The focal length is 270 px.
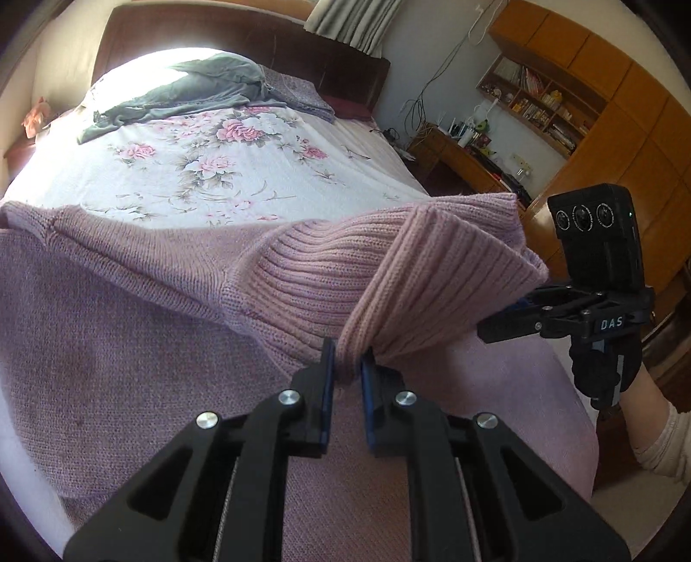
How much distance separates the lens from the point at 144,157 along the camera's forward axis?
1.479 feet

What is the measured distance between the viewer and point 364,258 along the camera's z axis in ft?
0.39

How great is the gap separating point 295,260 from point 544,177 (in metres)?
2.63

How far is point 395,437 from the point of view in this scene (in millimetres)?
66

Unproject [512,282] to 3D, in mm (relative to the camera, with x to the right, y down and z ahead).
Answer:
(84, -1, 116)

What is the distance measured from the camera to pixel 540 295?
0.17 meters

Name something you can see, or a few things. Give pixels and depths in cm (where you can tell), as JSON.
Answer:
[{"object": "floral bed", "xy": [194, 173], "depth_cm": 49.0}, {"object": "pink sweater", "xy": [130, 346]}]

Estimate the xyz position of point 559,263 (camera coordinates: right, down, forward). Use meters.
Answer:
(1.479, -0.145, 1.406)

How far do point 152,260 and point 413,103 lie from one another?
2.34m

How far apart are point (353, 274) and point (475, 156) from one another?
231.0 centimetres

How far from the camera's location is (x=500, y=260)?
108 mm

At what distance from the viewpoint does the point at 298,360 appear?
11.7 cm

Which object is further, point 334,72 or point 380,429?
point 334,72

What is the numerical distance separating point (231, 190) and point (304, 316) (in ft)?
1.51

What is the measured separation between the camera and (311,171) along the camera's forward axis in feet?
2.11

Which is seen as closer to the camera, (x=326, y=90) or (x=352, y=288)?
(x=352, y=288)

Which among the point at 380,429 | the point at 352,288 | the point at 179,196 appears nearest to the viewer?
the point at 380,429

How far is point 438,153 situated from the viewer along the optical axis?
2019mm
